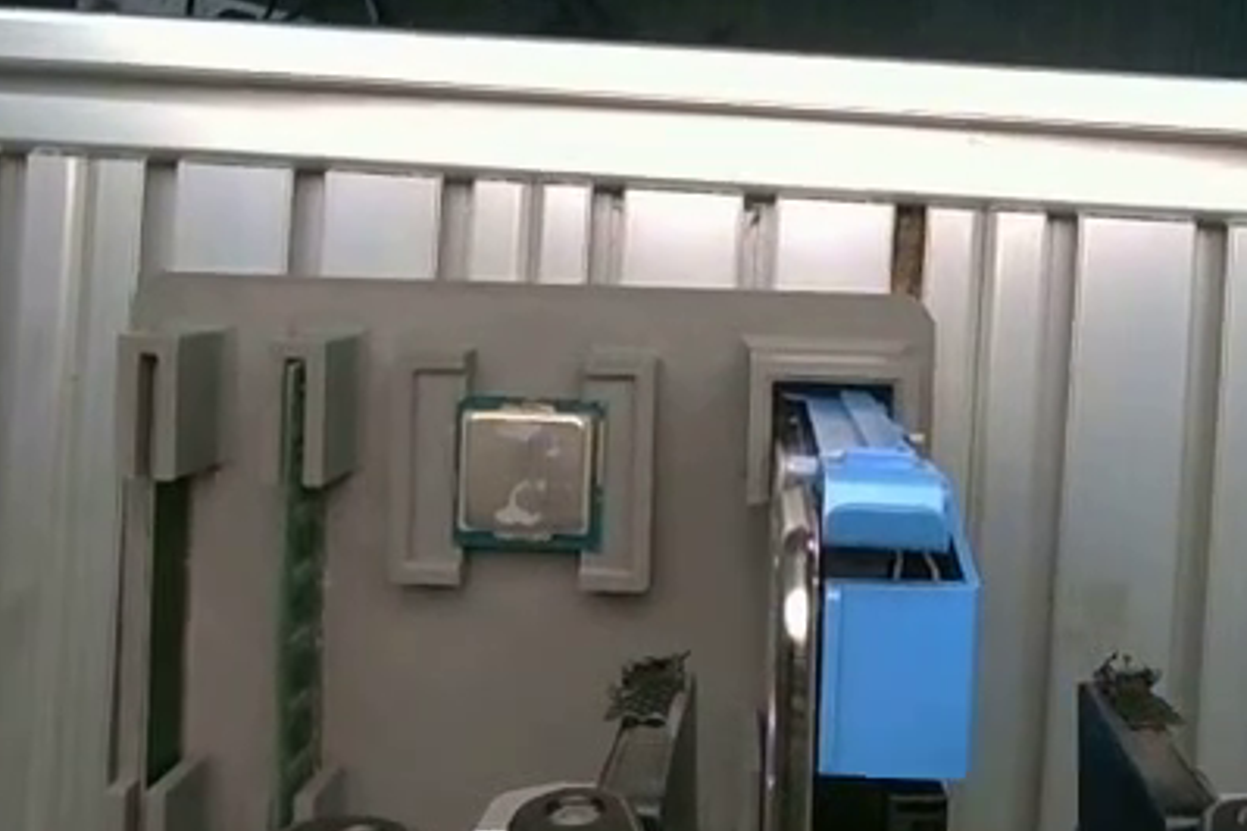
Query: How much jaw opening does the square silver CPU chip located at [526, 473] require?
Result: 3.5 cm
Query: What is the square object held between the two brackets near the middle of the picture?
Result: a computer processor (CPU)
Query: From this vantage point, how far off is the square silver CPU chip located at [526, 473]?
Result: 30.4 cm
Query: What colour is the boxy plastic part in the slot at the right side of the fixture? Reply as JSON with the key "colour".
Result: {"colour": "blue"}
Query: At what distance from the camera does the flat grey plastic fixture plate located at [701, 363] appear?
Result: 31.7 cm
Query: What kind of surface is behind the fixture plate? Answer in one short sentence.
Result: Behind the plate is a silver metal surface with long parallel grooves.
